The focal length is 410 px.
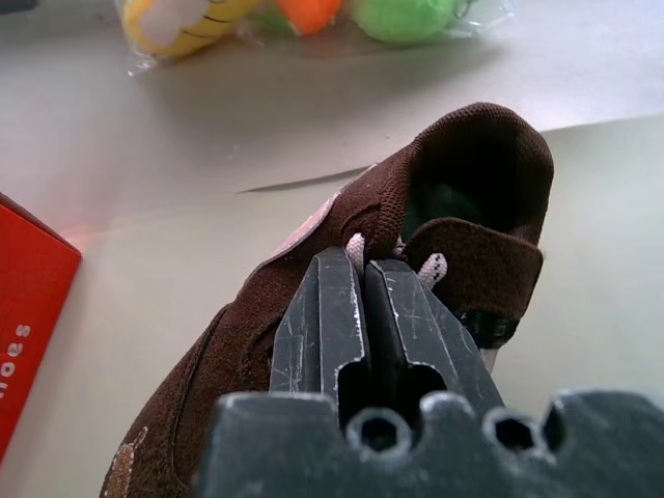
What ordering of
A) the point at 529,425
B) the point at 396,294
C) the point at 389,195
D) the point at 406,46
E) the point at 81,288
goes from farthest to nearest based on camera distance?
the point at 406,46, the point at 81,288, the point at 389,195, the point at 396,294, the point at 529,425

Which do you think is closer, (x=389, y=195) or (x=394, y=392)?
(x=394, y=392)

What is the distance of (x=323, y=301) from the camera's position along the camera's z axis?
2.79 inches

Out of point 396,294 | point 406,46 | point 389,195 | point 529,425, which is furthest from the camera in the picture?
point 406,46

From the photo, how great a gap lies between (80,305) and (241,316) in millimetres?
148

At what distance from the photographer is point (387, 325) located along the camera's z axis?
69mm

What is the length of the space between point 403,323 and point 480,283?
0.135ft

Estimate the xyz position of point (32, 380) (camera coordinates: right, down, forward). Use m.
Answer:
(-0.146, 0.065, 0.199)

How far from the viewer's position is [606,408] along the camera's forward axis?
5.0 cm

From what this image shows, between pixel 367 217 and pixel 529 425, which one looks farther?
pixel 367 217

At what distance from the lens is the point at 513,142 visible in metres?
0.109

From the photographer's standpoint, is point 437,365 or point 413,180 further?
point 413,180

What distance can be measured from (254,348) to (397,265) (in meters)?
0.045

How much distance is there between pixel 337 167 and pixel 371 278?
15.8cm

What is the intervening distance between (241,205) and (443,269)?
0.155m

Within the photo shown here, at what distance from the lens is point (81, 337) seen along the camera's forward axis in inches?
8.04

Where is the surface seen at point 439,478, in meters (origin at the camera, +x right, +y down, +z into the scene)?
(0.013, 0.028, 0.048)

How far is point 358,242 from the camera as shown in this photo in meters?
0.099

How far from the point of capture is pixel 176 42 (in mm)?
259

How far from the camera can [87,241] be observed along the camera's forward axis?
22.8 cm

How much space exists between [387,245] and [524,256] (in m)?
0.035

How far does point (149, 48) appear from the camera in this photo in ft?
0.870

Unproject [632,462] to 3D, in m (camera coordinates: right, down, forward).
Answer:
(0.034, 0.024, 0.045)
